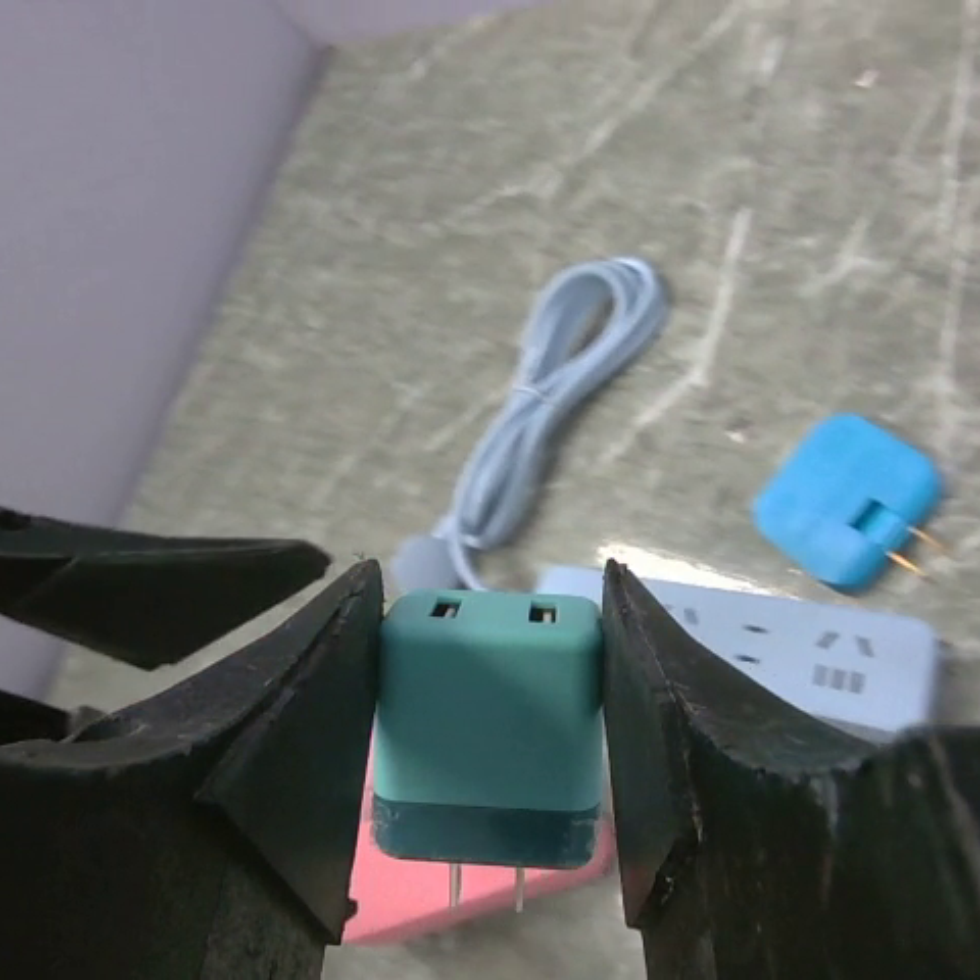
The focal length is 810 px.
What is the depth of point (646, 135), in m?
0.478
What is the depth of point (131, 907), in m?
0.059
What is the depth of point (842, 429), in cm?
34.0
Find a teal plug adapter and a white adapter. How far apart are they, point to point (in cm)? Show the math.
Teal plug adapter: at (488, 754), depth: about 13.9 cm
White adapter: at (860, 668), depth: about 29.3 cm
Difference across the image: about 13.2 cm
Depth difference = 29.3 - 13.9 = 15.4 cm
Distance = sqrt(difference across the image^2 + depth difference^2) = sqrt(13.2^2 + 15.4^2) = 20.3 cm
